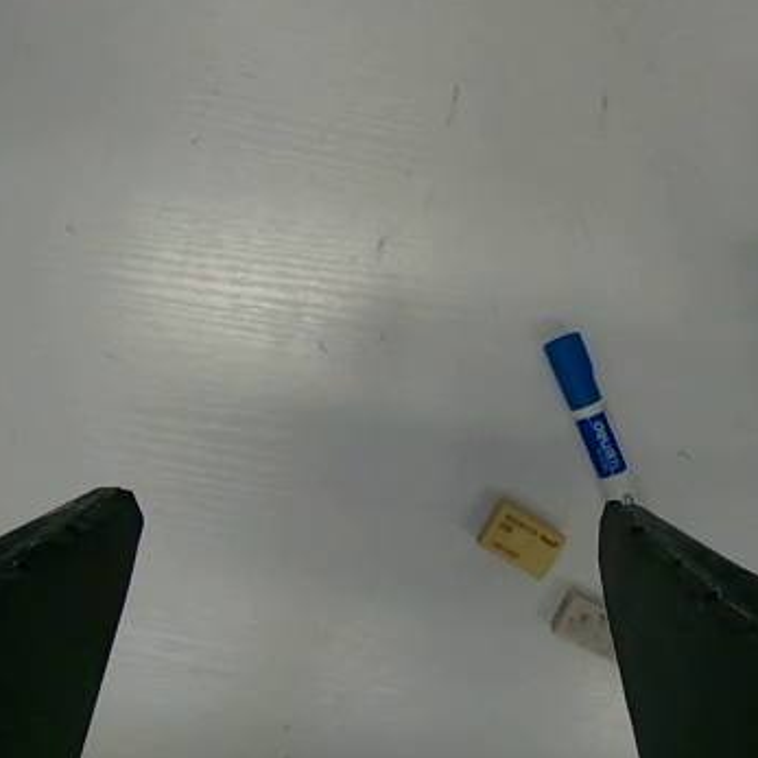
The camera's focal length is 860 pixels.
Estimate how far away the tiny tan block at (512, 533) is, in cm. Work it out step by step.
Physical size ≈ 3.3 cm
Endpoints: (490, 520), (554, 558)
Size in pixels = sqrt((554 - 490)^2 + (558 - 520)^2) = 74 px
Depth = focal length * physical size / size in pixels = 860 * 3.3 / 74 = 38.4 cm
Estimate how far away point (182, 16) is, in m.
0.356
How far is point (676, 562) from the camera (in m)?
0.110
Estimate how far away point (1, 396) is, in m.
0.370
